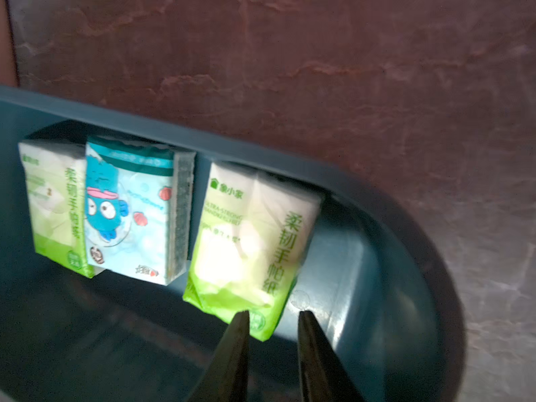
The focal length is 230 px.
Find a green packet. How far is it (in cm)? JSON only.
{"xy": [259, 212], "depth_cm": 10.1}
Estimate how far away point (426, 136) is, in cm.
10.4
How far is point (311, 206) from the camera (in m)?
0.10
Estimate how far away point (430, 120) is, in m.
0.10
